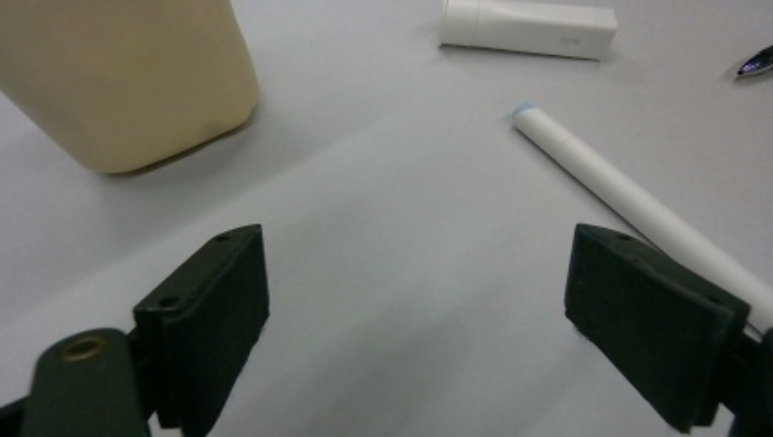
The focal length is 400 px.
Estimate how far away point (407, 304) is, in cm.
13.9
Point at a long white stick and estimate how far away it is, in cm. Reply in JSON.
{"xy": [628, 204], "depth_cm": 15.1}
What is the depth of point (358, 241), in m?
0.154
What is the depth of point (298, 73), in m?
0.214
